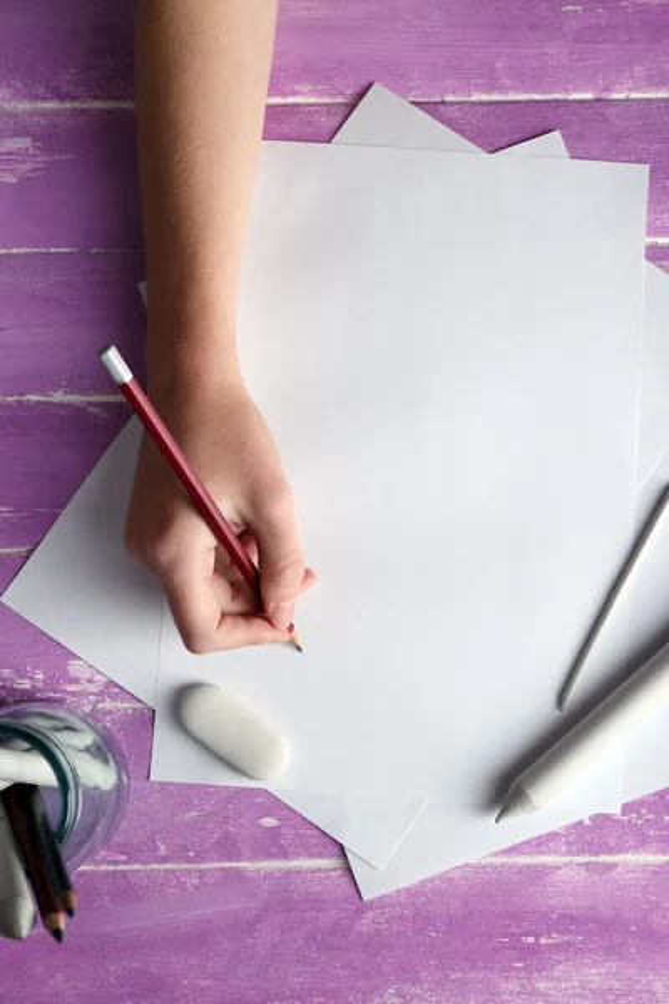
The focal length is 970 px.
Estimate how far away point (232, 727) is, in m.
0.619
